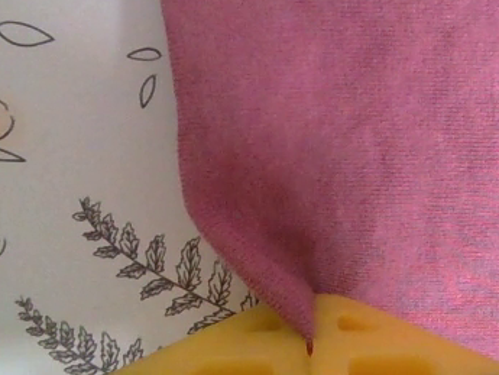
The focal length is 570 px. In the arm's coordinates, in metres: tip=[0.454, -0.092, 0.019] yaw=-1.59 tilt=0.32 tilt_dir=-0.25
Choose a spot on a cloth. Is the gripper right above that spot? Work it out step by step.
Cloth: at (453, 129)
Going straight down, the gripper lands at: (309, 321)
Gap right in the picture ≈ 0.021 m
Gap up in the picture ≈ 0.032 m
Picture right, in the arm's axes = (cos(yaw), sin(yaw)) = (cos(-1.59), sin(-1.59)) = (-0.019, -1.000)
Picture up, in the arm's axes = (-sin(yaw), cos(yaw)) = (1.000, -0.019)
Move = gap right × picture right + gap up × picture up = 0.021 × (-0.019, -1.000) + 0.032 × (1.000, -0.019) = (0.032, -0.022) m
New position = tip + move = (0.454, -0.092) + (0.032, -0.022) = (0.486, -0.114) m
Length of the move = √(0.032² + (-0.022)²) = 0.039 m
Lined up (within 0.02 m)? 0.039 ≥ 0.02, so no
